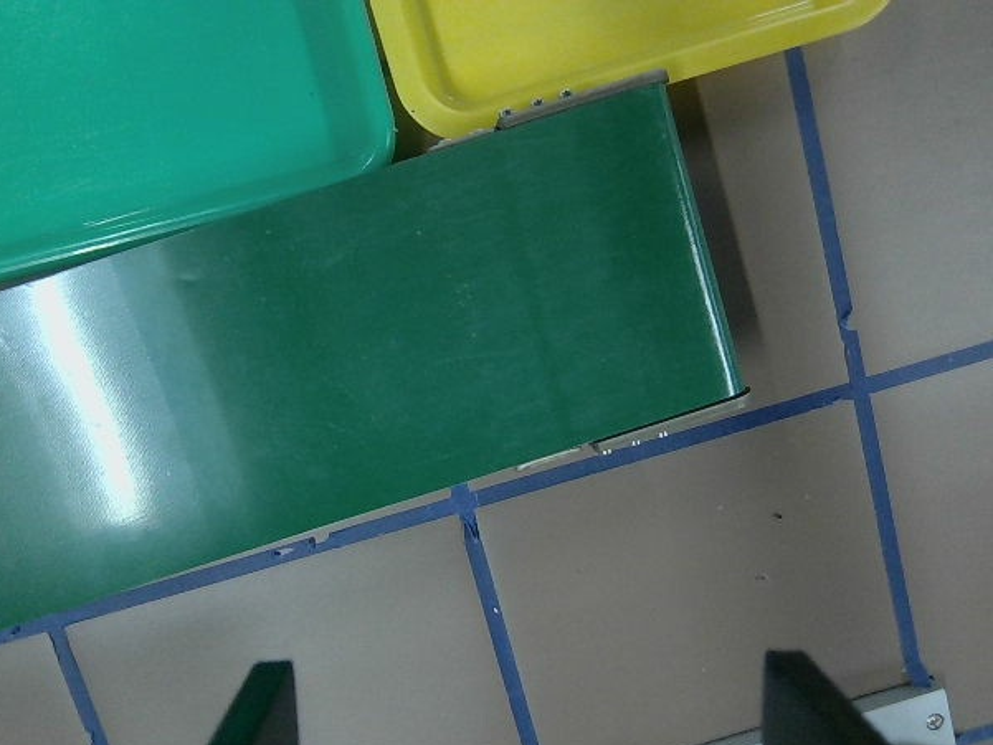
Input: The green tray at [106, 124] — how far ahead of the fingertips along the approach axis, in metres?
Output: Estimated 0.259 m.
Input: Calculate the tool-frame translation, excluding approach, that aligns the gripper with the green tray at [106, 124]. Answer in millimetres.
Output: Move the gripper 201 mm to the left and 172 mm up.
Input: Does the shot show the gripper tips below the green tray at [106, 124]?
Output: Yes.
